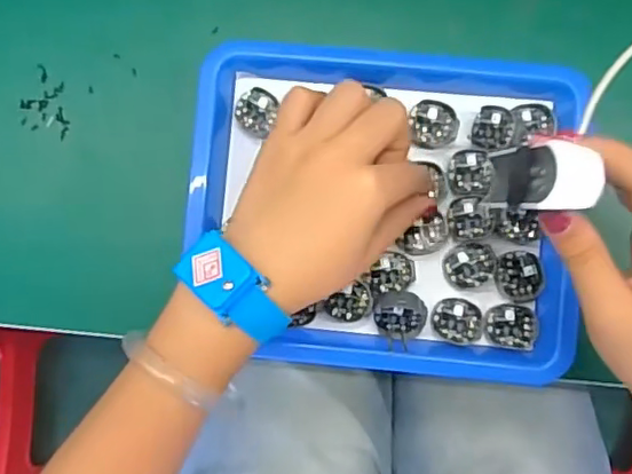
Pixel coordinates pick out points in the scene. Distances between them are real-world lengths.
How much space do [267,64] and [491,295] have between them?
184 millimetres

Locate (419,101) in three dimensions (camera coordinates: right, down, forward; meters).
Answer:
(0.059, -0.077, 0.374)

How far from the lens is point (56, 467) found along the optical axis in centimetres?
30.9

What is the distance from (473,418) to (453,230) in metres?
0.186

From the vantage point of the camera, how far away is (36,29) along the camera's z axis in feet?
1.290

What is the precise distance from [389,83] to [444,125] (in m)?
0.043

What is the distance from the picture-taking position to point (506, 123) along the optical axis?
36.4 cm

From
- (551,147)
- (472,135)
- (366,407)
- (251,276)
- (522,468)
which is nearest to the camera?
(551,147)

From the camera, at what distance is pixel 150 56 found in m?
0.396

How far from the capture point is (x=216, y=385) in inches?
12.31

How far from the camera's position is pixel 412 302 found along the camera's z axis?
1.198ft

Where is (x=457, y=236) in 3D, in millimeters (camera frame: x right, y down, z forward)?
(80, 0, 373)

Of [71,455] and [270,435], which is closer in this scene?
[71,455]

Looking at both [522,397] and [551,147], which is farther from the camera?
[522,397]

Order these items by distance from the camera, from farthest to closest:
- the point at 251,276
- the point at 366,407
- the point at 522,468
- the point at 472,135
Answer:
the point at 366,407, the point at 522,468, the point at 472,135, the point at 251,276

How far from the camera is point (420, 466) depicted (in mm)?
515

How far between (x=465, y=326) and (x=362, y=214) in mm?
112

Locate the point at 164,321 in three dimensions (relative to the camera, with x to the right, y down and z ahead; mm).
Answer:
(-73, 40, 315)

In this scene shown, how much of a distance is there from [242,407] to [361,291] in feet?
0.627

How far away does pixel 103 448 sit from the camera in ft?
1.010

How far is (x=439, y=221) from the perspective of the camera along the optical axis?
14.69 inches

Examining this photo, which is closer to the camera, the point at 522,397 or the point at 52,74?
the point at 52,74

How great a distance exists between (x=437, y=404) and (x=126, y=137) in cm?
30.5
